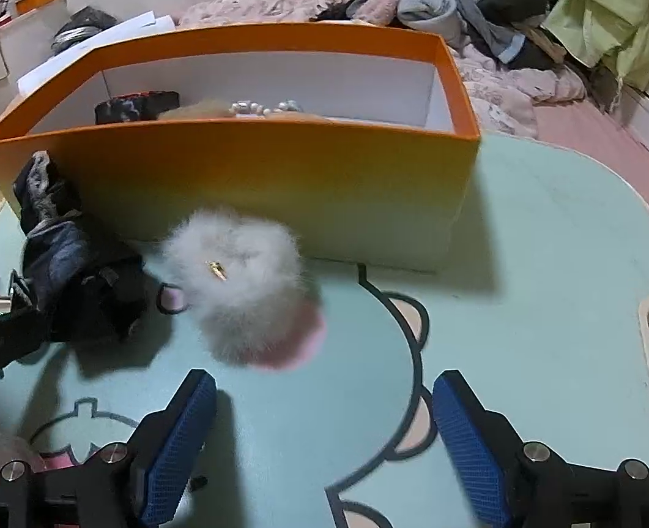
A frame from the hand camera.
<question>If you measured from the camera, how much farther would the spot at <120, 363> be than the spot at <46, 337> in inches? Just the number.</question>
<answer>0.9</answer>
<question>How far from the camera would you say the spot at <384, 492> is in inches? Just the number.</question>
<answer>3.9</answer>
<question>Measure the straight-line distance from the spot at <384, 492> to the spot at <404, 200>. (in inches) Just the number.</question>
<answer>3.7</answer>
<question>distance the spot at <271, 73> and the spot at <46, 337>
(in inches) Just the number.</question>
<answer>7.5</answer>
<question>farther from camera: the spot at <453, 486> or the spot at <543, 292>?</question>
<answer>spot at <543, 292></answer>
